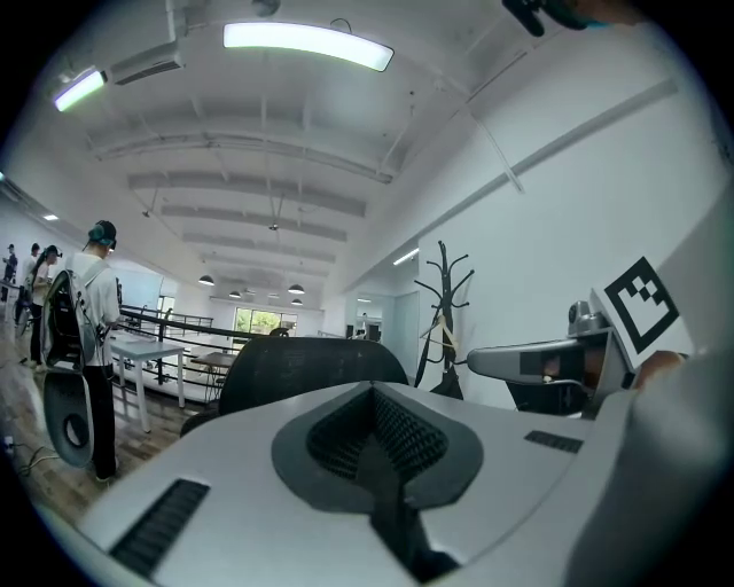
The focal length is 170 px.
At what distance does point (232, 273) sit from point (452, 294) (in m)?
6.52

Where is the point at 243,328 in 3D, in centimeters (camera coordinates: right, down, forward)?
(-392.7, 106.0, 467.0)

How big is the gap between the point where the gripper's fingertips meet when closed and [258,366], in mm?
255

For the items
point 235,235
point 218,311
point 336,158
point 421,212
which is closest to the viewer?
point 421,212

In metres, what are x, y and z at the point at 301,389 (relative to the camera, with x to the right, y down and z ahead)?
(-0.123, 0.170, 0.277)

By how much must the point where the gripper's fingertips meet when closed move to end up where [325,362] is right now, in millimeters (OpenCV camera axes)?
(-95, 81, 211)

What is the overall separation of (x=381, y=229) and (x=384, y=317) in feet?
9.68

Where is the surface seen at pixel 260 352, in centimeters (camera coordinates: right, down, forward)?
(-19.3, 10.3, 27.0)

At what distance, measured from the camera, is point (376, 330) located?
260.9 centimetres

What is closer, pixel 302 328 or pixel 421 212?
pixel 421 212

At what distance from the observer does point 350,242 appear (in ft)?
13.47

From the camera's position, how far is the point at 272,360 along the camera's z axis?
10.79 inches

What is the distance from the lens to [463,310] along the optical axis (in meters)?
1.09

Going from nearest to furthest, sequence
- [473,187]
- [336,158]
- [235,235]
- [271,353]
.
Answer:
[271,353]
[473,187]
[336,158]
[235,235]

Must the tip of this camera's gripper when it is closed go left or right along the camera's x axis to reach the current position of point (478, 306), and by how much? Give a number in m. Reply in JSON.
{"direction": "right", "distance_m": 0.676}

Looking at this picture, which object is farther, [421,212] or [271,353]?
[421,212]

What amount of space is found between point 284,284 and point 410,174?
5.05 meters

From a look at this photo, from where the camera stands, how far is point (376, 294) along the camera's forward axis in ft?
16.14

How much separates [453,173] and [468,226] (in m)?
0.54

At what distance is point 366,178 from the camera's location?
2496mm

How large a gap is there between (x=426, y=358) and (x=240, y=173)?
379.5cm

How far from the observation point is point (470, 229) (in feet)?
3.60

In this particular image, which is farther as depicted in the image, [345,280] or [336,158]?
[345,280]

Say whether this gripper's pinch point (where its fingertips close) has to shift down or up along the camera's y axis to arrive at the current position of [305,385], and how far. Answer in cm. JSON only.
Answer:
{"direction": "down", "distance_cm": 11.3}

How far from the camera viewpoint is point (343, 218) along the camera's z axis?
3548mm

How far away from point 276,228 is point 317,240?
1.48 meters

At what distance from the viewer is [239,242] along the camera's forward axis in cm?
405.7
